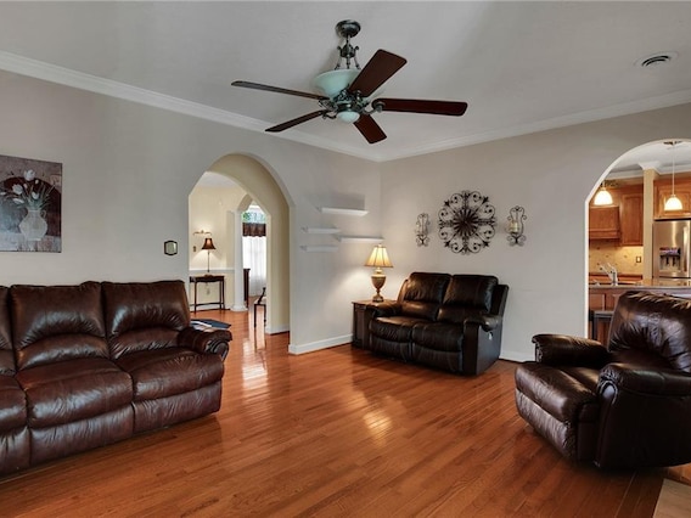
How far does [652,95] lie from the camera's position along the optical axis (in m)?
3.91

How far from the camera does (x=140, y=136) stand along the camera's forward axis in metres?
3.74

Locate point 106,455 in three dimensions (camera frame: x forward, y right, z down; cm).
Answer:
(261, -159, 130)

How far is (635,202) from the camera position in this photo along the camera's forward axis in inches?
279

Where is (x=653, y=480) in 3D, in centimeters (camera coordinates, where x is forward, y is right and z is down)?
(237, 181, 131)

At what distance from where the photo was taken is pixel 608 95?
391 centimetres

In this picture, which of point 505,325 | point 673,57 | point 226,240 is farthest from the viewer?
point 226,240

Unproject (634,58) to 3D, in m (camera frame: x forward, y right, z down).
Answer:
(3.18, 2.27, -1.58)

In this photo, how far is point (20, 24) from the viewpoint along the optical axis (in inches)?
103

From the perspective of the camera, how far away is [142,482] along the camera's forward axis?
2.31 metres

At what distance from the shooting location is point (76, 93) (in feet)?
11.1

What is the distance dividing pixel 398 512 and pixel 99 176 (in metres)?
3.52

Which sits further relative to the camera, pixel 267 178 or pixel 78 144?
pixel 267 178

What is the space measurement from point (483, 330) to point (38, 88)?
4.64 meters

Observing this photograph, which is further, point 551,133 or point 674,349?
point 551,133

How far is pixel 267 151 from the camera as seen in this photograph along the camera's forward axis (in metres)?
4.78

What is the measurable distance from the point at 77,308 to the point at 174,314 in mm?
754

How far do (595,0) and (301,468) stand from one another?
3.38 metres

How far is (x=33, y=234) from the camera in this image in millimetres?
3173

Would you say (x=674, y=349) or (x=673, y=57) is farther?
(x=673, y=57)

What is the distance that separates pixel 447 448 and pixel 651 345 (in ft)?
5.24

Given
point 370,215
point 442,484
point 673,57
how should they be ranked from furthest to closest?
1. point 370,215
2. point 673,57
3. point 442,484

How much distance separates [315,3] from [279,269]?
4622 mm
